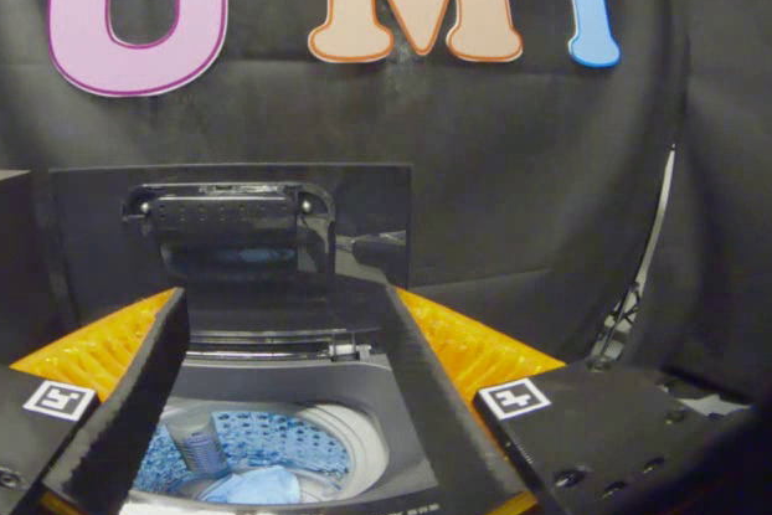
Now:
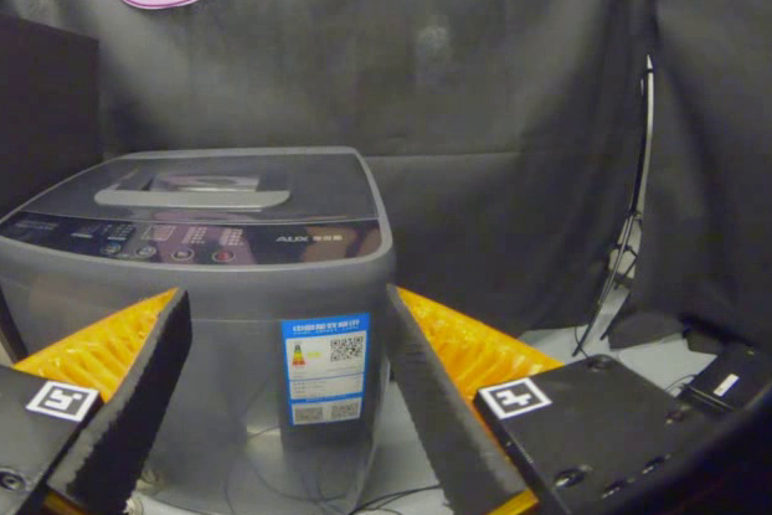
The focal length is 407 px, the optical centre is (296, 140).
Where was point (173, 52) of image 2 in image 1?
[136, 160]
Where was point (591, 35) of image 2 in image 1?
[633, 126]
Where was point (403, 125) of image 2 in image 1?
[435, 255]
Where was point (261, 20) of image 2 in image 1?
[263, 124]
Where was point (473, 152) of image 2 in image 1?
[504, 273]
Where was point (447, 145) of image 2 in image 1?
[479, 271]
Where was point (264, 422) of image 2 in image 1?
out of view
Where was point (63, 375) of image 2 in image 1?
on the gripper
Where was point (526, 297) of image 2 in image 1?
hidden
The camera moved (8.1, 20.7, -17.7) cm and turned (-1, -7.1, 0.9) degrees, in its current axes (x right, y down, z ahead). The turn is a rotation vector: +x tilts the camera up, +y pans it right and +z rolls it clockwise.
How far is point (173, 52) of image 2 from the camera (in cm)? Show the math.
Match in image 1: (136, 160)
Lens distortion: too large to triangulate
Depth ≈ 69.7 cm
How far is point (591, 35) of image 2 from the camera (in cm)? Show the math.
Match in image 1: (633, 126)
Lens distortion: too large to triangulate
Depth ≈ 67.1 cm
